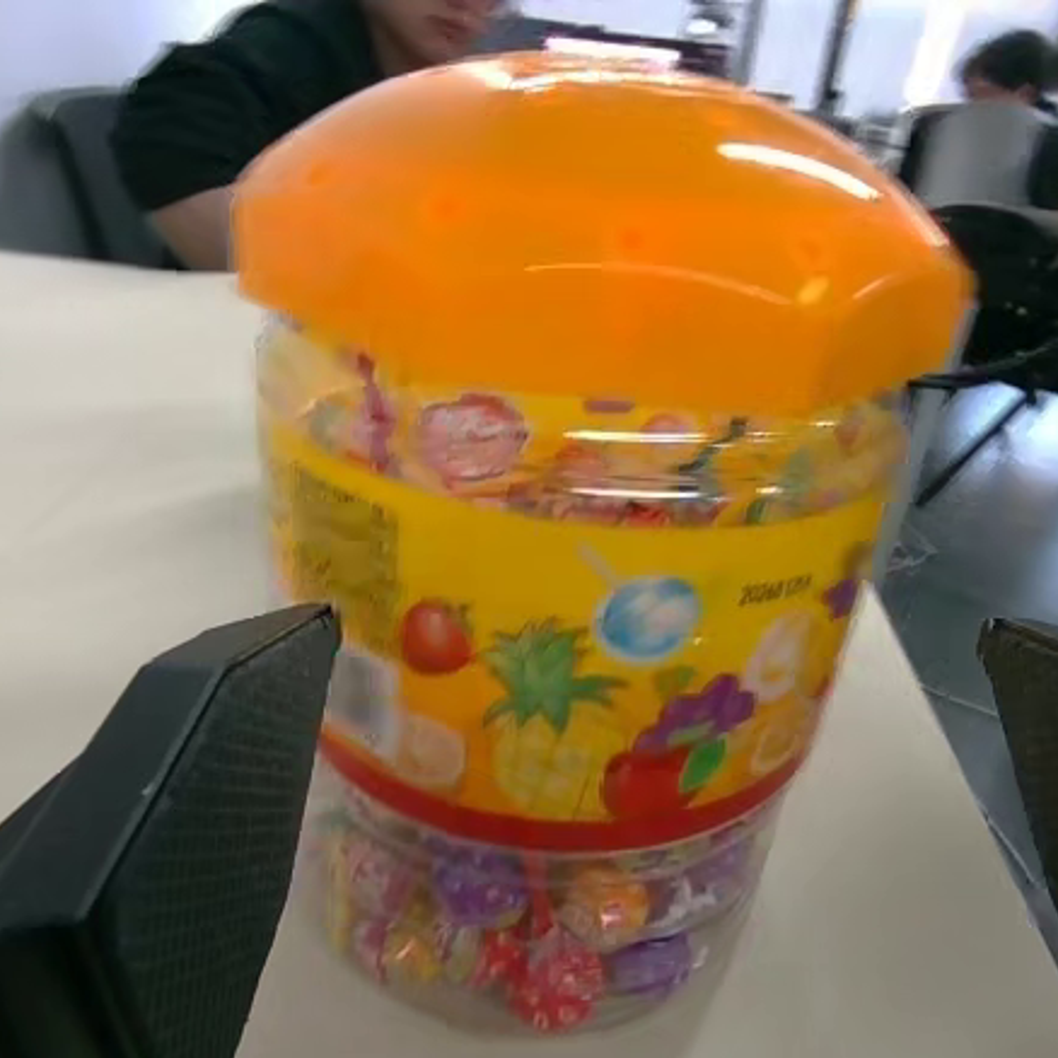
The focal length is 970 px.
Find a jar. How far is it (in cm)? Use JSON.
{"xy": [605, 315], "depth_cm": 13.0}
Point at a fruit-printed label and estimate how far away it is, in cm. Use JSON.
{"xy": [556, 682], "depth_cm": 15.9}
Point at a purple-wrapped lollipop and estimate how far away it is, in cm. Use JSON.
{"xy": [653, 967], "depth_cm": 22.0}
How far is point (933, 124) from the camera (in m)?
0.40
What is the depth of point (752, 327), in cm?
13.1
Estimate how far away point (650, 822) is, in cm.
18.3
